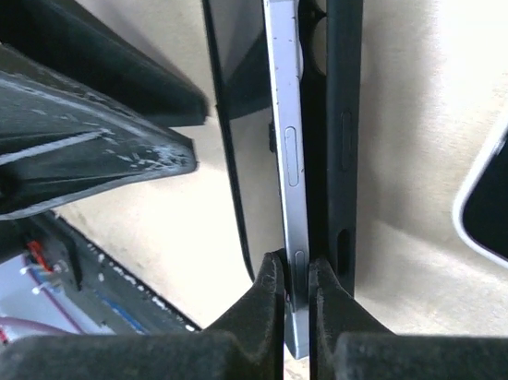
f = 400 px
Question: How far is it from the fingertips to the case at (344,130)?
Answer: around 56 millimetres

